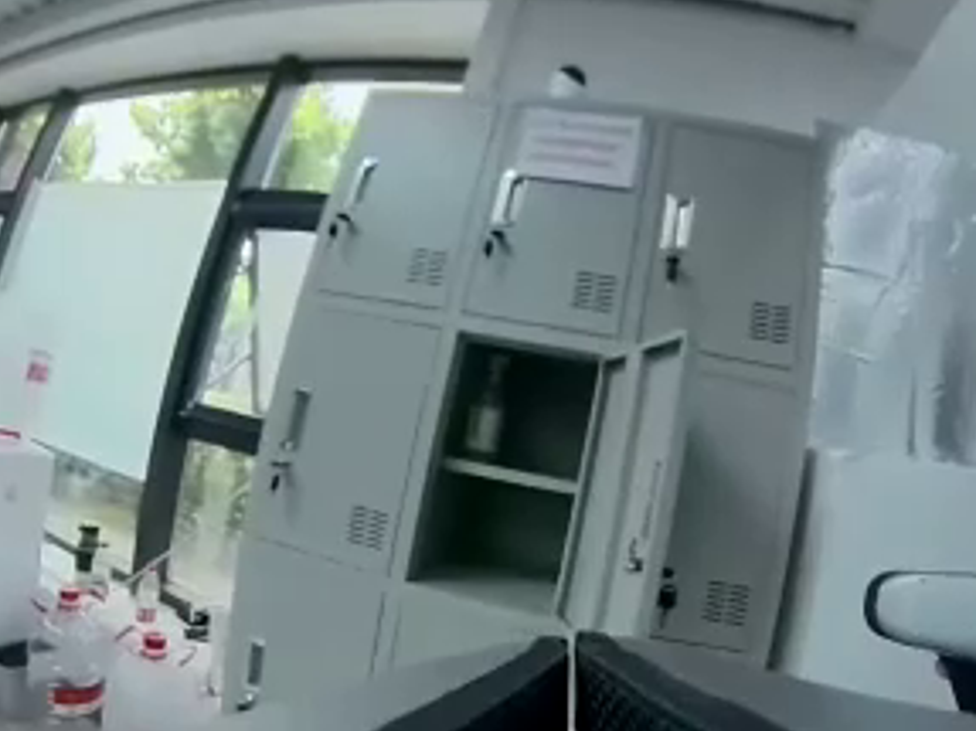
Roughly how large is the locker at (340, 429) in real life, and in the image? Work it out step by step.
Physical size ≈ 40.8 cm
Endpoints: (314, 551), (366, 315)
Size in the image = √((366 - 314)² + (551 - 315)²) = 242 px
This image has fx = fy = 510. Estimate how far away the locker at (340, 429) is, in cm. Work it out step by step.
Distance = focal length × physical size / size in the image = 510 × 40.8 / 242 = 86.0 cm
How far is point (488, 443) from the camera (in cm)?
90.0
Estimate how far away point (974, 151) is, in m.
1.245
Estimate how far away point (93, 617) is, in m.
1.104
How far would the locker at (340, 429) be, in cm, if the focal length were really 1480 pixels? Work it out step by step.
Distance = focal length × physical size / size in the image = 1480 × 40.8 / 242 = 249.5 cm
